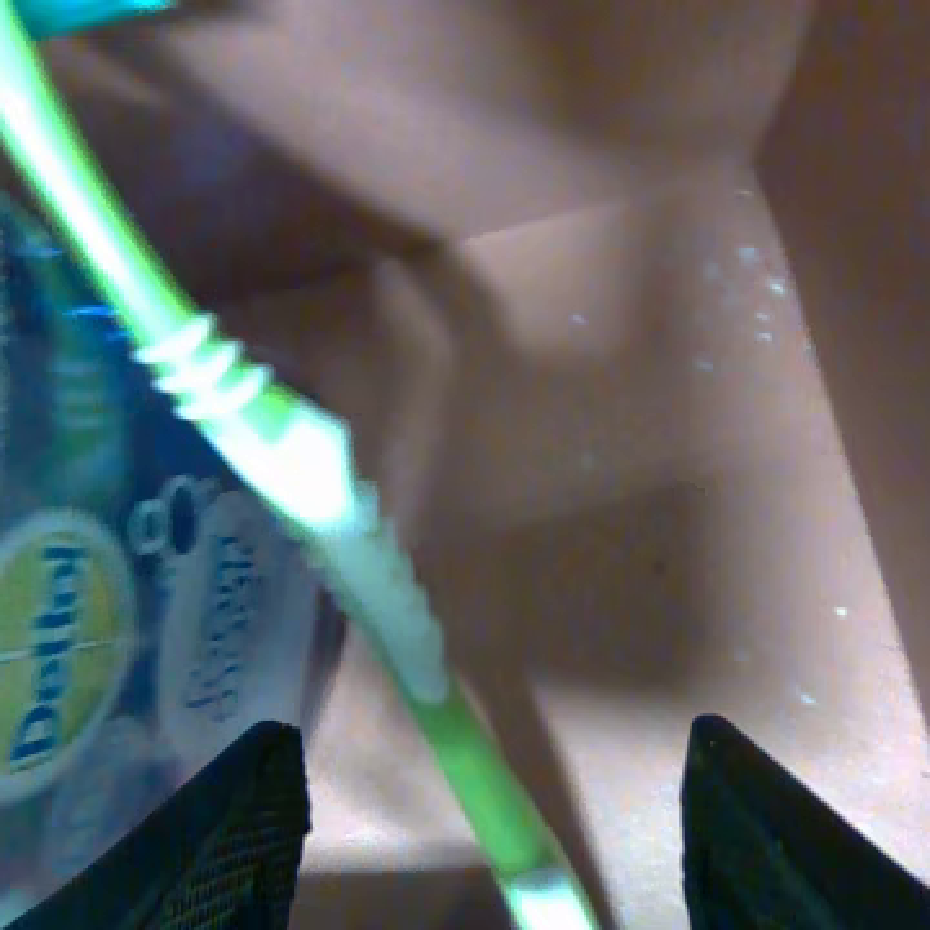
- Q: how far are the fingertips from the green toothbrush?
[a] 1.1 inches [b] 0.7 inches [c] 1.7 inches
- [c]
